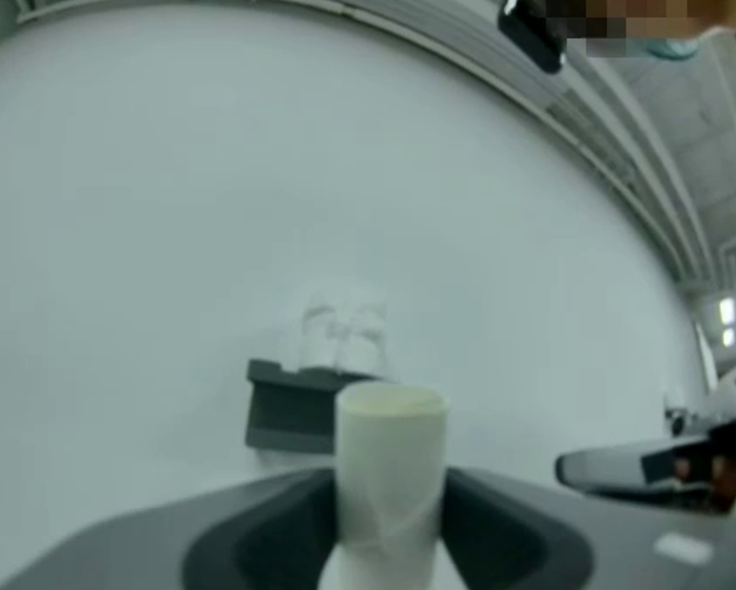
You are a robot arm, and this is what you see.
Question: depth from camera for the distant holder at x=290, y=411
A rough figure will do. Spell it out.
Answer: Three hundred eight millimetres.

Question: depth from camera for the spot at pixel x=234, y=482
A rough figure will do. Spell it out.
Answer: Two hundred fifty-four millimetres.

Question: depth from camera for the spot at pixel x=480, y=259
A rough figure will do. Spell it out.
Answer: Five hundred forty-nine millimetres.

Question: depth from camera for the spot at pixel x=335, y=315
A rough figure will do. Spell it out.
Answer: Two hundred eighty-four millimetres.

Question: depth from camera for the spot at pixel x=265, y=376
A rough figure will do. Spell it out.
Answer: Two hundred thirty-eight millimetres.

